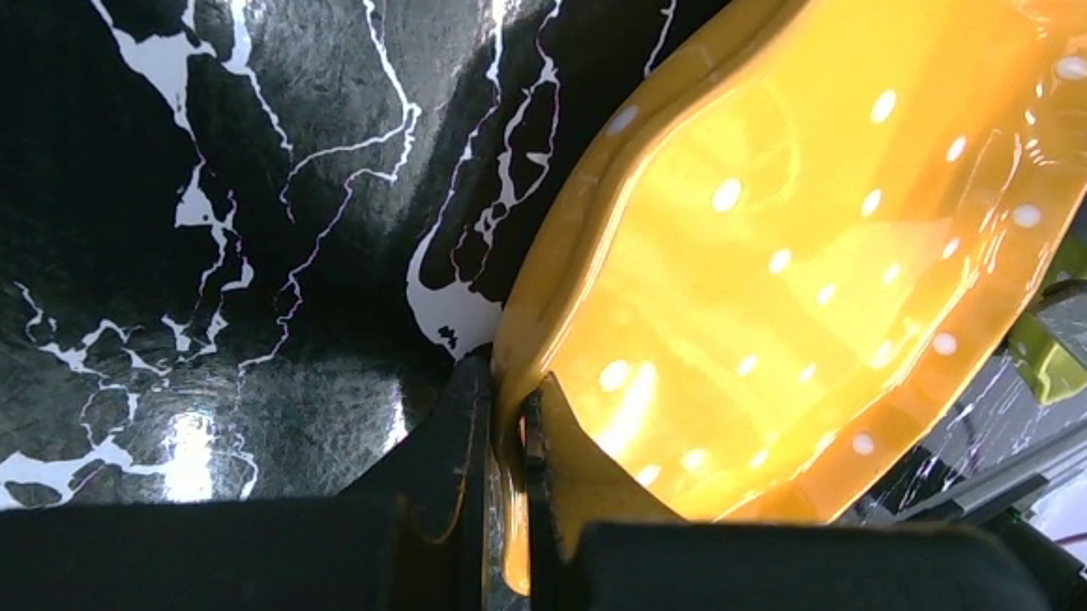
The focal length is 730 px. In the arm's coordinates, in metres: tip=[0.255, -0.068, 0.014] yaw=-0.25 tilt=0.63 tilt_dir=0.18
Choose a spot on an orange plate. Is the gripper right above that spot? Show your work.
Orange plate: pixel (804, 233)
Where the gripper would land: (493, 363)
Offset right in the picture ≈ 0.080 m
Offset up in the picture ≈ 0.012 m
Picture right, in the arm's axes = (cos(yaw), sin(yaw)) = (cos(-0.25), sin(-0.25)) = (0.969, -0.247)
Picture up, in the arm's axes = (-sin(yaw), cos(yaw)) = (0.247, 0.969)
Move = offset right · picture right + offset up · picture up = 0.080 · (0.969, -0.247) + 0.012 · (0.247, 0.969) = (0.080, -0.008) m
Target = tip + move = (0.255, -0.068) + (0.080, -0.008) = (0.335, -0.076) m
Distance to move = √(0.080² + (-0.008)²) = 0.080 m
Lined up (within 0.02 m)? 0.080 ≥ 0.02, so no
